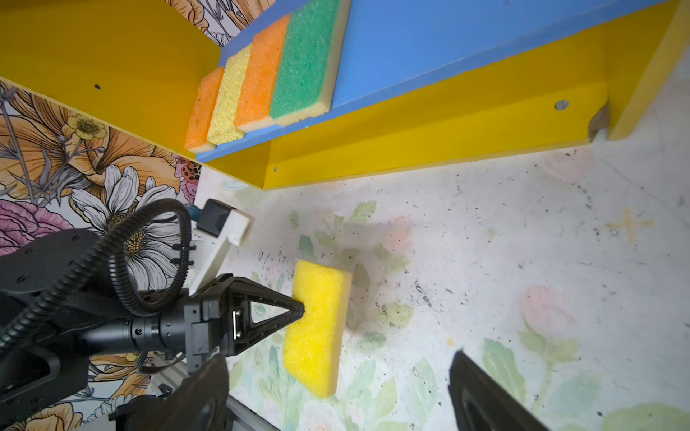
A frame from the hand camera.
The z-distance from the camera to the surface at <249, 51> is 32cm.
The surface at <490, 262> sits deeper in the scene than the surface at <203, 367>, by 17cm.
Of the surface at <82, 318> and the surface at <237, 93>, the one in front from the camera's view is the surface at <82, 318>.
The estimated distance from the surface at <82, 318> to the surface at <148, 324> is 5cm.
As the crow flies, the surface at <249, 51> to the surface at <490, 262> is 38cm.
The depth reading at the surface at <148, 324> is 22cm.
